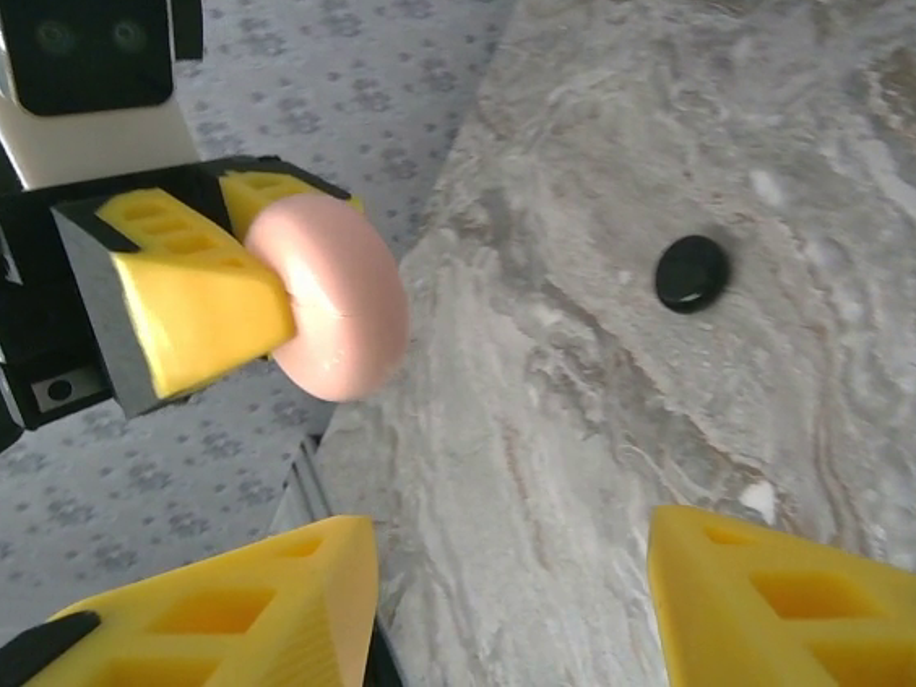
Input: Determine the left-right offset of the black disc from the fingertips. Tell me briefly.
Output: For the black disc: 0.108 metres to the right.
Input: Project the fingertip-to-black disc vector onto the approach axis: how long is it? Tell me briefly.
Output: Approx. 0.273 metres.
